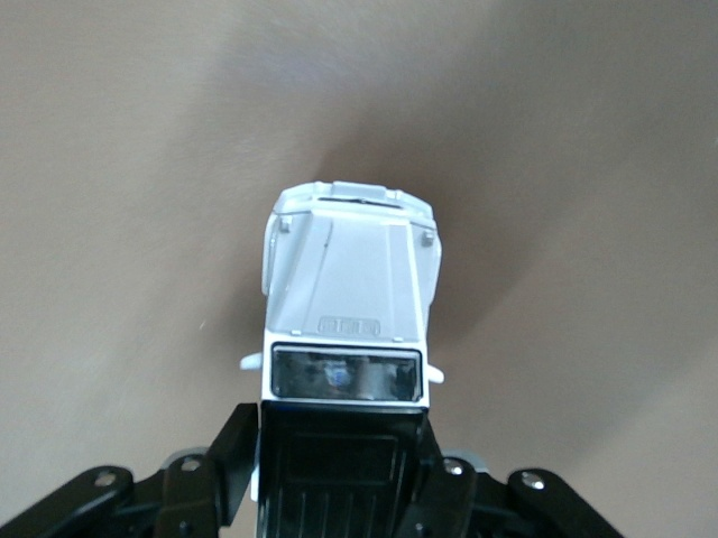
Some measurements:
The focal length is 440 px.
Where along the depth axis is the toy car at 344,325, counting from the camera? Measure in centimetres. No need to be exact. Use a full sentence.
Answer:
The distance from the camera to the toy car at 344,325 is 12cm.
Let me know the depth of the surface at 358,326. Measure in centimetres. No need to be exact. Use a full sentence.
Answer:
From where the picture was taken, the surface at 358,326 is about 12cm away.
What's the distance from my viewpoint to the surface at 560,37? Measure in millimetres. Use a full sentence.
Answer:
In this image, the depth of the surface at 560,37 is roughly 163mm.
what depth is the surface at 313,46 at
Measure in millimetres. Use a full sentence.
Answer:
Looking through the camera, the surface at 313,46 is about 160mm away.
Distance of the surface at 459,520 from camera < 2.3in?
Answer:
No.
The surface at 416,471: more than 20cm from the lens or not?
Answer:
No.
